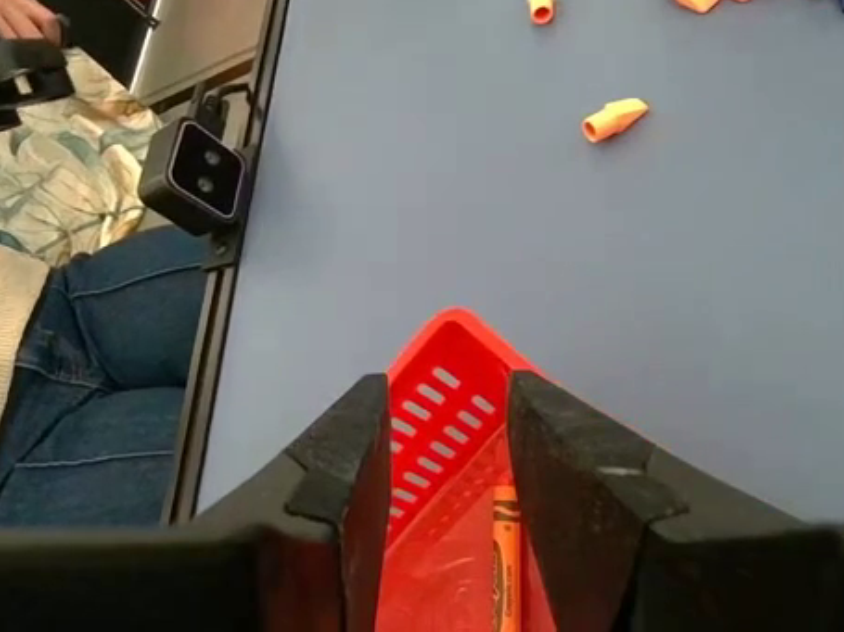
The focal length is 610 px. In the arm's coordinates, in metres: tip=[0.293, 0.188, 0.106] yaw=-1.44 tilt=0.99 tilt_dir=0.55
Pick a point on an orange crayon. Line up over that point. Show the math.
Orange crayon: at (501, 518)
Where the gripper would land: (611, 500)
Gap right in the picture ~ -0.033 m
Gap up in the picture ~ -0.004 m
Picture right, in the arm's axes = (cos(yaw), sin(yaw)) = (cos(-1.44), sin(-1.44)) = (0.130, -0.991)
Picture up, in the arm's axes = (-sin(yaw), cos(yaw)) = (0.991, 0.130)
Move = gap right * picture right + gap up * picture up = -0.033 * (0.130, -0.991) + (-0.004) * (0.991, 0.130) = (-0.008, 0.032) m
Goal = tip + move = (0.293, 0.188) + (-0.008, 0.032) = (0.285, 0.220) m
Length of the move = sqrt((-0.008)**2 + 0.032**2) = 0.033 m
Already lined up (within 0.02 m)? 0.033 >= 0.02, so no
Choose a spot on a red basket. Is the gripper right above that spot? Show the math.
Red basket: at (453, 369)
Where the gripper would land: (611, 500)
Gap right in the picture ~ -0.033 m
Gap up in the picture ~ 0.037 m
Picture right, in the arm's axes = (cos(yaw), sin(yaw)) = (cos(-1.44), sin(-1.44)) = (0.130, -0.991)
Picture up, in the arm's axes = (-sin(yaw), cos(yaw)) = (0.991, 0.130)
Move = gap right * picture right + gap up * picture up = -0.033 * (0.130, -0.991) + 0.037 * (0.991, 0.130) = (0.032, 0.038) m
Goal = tip + move = (0.293, 0.188) + (0.032, 0.038) = (0.325, 0.226) m
Length of the move = sqrt(0.032**2 + 0.038**2) = 0.050 m
Lined up (within 0.02 m)? 0.050 >= 0.02, so no
